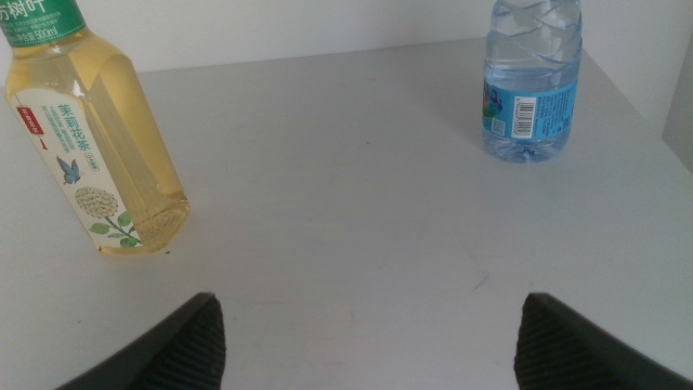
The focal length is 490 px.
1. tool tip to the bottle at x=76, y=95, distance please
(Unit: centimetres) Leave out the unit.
23
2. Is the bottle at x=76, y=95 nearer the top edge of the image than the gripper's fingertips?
yes
